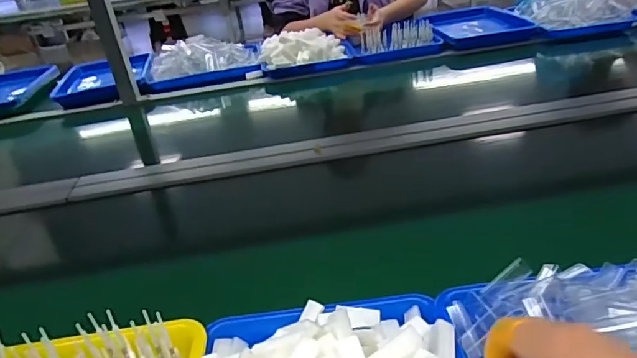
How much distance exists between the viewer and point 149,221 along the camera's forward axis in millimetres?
1623

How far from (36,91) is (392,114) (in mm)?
1309

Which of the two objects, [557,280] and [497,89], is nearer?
[557,280]

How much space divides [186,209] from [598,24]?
1.289m

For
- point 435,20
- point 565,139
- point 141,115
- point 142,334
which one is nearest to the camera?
point 142,334

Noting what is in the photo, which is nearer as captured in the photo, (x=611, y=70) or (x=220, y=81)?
(x=220, y=81)

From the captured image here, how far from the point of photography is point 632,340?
0.386 m

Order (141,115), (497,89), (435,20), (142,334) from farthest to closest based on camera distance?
(497,89)
(435,20)
(141,115)
(142,334)

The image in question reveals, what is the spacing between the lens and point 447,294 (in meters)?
0.499

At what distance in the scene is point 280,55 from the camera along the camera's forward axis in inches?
52.92

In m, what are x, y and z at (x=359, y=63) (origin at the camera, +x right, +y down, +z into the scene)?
(0.113, -0.322, 1.359)

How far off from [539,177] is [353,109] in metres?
0.790

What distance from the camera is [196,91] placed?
1.380 m

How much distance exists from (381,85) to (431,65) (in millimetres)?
596

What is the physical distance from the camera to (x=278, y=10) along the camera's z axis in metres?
1.760

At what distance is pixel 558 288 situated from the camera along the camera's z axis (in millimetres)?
475

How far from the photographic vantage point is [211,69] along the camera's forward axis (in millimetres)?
1358

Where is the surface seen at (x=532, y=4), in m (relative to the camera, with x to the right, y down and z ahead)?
(0.663, -0.544, 1.520)

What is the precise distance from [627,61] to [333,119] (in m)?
1.149

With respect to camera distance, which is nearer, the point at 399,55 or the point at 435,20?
the point at 399,55

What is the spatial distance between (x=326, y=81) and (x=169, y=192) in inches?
22.14

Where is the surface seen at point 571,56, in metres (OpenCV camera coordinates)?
(0.734, -0.355, 1.422)

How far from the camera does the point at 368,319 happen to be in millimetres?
484
